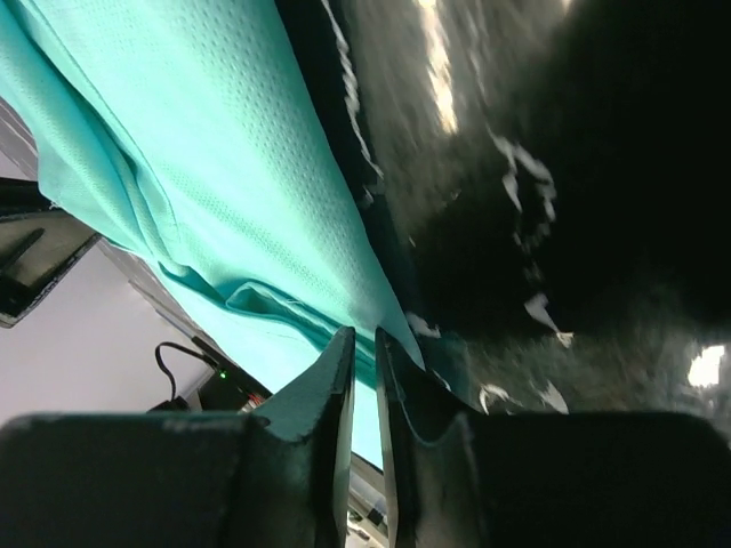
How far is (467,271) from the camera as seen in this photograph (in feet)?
0.311

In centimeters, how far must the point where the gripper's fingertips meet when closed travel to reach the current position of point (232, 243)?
5.8

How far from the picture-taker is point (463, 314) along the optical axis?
109mm

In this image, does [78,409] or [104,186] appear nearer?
[104,186]

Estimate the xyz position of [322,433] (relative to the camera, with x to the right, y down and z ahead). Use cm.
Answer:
(-0.7, 2.4, 6.8)

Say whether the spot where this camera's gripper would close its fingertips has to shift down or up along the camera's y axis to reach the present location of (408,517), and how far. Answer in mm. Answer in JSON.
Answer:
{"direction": "down", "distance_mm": 17}

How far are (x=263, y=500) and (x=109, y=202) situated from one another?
0.185 metres

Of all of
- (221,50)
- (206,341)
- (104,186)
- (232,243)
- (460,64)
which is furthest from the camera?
(206,341)

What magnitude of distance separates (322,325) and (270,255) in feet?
0.109

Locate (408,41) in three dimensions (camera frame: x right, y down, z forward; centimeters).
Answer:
(0.5, -3.4, 6.3)

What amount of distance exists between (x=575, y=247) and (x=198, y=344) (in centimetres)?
65.7

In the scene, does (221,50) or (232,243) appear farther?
(232,243)

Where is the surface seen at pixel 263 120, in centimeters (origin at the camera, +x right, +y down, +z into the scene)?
(-2.2, -3.2, 9.1)

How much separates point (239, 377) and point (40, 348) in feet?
1.162

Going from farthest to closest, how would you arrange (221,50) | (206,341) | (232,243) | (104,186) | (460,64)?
(206,341) → (104,186) → (232,243) → (221,50) → (460,64)

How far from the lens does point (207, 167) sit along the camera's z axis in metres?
0.128

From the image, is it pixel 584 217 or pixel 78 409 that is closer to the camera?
pixel 584 217

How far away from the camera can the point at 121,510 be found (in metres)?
0.030

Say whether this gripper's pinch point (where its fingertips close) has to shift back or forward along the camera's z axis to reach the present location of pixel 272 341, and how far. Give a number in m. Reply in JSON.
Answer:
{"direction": "forward", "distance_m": 0.061}

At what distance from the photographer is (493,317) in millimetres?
101

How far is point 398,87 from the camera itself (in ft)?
0.230

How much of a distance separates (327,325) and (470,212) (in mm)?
88

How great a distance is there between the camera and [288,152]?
0.095 m

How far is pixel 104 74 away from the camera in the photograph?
0.430ft

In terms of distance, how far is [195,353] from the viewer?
0.701m

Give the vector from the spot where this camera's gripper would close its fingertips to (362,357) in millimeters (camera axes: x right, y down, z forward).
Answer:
(-1, 8, 3)
